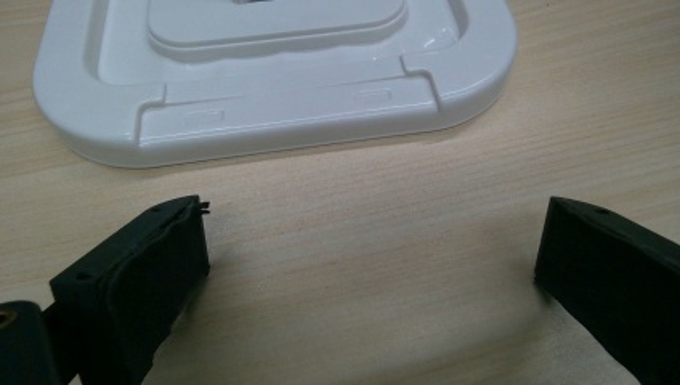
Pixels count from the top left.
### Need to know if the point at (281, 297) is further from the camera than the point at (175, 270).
yes

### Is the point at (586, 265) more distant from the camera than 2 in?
yes

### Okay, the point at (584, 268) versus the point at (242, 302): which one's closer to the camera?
point at (584, 268)

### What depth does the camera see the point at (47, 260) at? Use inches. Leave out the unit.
4.0

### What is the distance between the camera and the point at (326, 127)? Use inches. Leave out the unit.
4.4

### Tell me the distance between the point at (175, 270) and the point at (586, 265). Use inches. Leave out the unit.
3.4

